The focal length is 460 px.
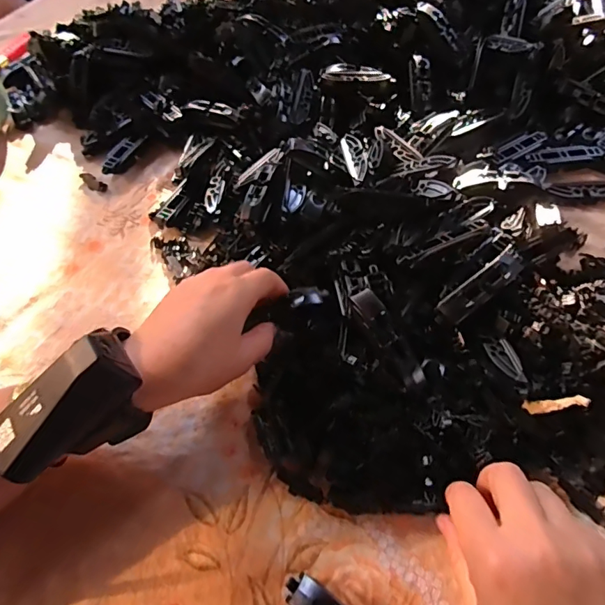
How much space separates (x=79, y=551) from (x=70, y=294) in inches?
7.32

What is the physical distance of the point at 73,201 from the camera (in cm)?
43.1

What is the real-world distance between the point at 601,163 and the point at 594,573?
40.4 centimetres

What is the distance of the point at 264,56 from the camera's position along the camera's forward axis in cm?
47.8

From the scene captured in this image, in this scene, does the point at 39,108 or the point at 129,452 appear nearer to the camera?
the point at 129,452

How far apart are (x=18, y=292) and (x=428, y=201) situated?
0.346 m

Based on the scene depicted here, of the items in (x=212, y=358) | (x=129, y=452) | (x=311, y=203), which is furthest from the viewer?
(x=311, y=203)

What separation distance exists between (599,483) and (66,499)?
33.2 centimetres

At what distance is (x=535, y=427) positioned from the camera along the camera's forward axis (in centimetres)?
31.6

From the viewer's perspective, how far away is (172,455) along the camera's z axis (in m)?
0.317

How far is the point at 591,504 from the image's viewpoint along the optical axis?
0.305 m

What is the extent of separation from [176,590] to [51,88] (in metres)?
0.491

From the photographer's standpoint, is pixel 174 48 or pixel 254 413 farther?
pixel 174 48

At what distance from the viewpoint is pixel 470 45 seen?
48.5 cm

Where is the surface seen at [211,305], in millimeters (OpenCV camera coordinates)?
(-57, -1, 284)

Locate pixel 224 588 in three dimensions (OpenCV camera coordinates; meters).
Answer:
(-0.045, 0.156, 0.281)

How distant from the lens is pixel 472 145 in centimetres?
45.7

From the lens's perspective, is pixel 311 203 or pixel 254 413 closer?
pixel 254 413

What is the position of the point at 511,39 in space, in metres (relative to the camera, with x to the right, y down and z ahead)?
(0.227, -0.289, 0.469)

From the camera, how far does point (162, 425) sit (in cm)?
32.5

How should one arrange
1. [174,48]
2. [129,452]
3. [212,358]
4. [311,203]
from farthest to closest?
[174,48], [311,203], [129,452], [212,358]

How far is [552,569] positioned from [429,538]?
0.301 ft

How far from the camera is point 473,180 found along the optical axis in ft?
1.395
